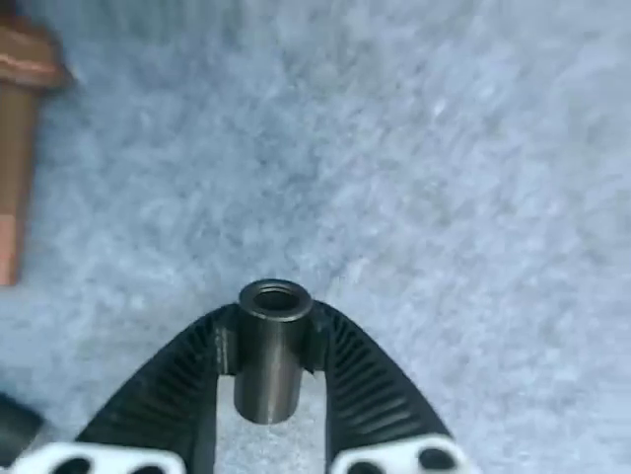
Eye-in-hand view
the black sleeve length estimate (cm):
4.0
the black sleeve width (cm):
1.8
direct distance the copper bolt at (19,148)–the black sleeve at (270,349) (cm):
8.3
